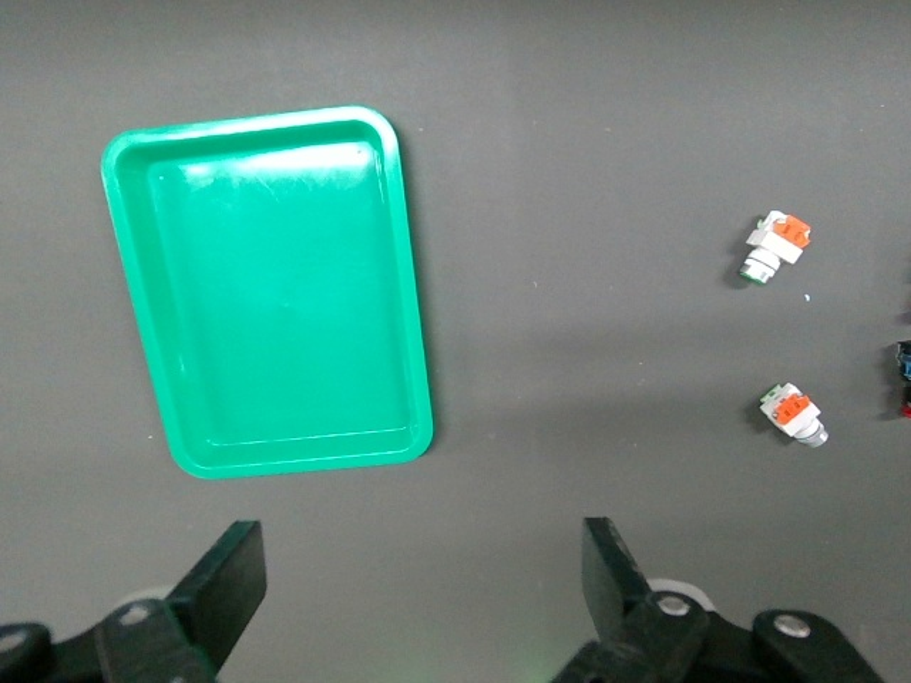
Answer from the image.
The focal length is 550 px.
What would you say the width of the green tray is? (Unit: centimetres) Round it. 26 cm
